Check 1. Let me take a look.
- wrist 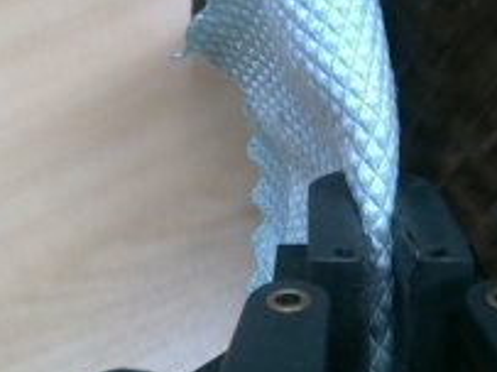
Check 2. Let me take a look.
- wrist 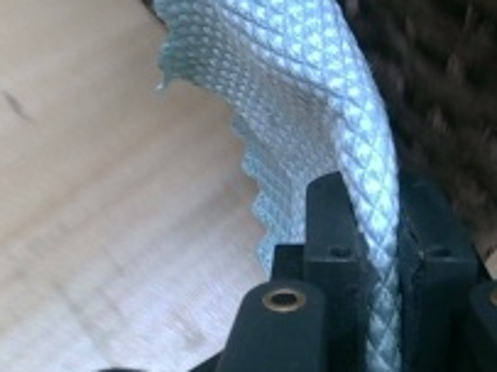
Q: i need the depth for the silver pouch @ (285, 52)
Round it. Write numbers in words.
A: Nine centimetres
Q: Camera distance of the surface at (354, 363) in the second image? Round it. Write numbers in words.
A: Eight centimetres
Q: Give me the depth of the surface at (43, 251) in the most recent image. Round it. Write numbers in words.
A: Seventeen centimetres
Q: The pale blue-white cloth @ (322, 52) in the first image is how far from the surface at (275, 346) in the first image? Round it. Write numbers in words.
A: Six centimetres
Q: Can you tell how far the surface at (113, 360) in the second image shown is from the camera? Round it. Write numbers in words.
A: Fifteen centimetres
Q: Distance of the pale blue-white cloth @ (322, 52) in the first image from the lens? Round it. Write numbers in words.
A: Ten centimetres
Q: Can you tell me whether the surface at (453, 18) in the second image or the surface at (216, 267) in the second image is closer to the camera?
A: The surface at (453, 18) in the second image
